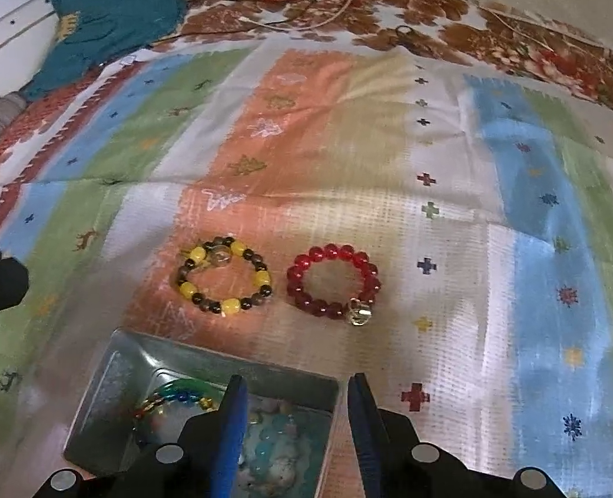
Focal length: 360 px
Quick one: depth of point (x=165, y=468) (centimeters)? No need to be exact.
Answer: 7 cm or so.
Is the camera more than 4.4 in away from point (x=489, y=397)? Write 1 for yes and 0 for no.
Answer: 1
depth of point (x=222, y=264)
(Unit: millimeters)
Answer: Somewhere near 303 mm.
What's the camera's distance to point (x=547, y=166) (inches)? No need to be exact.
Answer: 15 in, roughly.
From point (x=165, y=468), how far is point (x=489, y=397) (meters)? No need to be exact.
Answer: approx 0.23 m
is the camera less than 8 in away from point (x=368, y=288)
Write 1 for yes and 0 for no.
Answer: 0
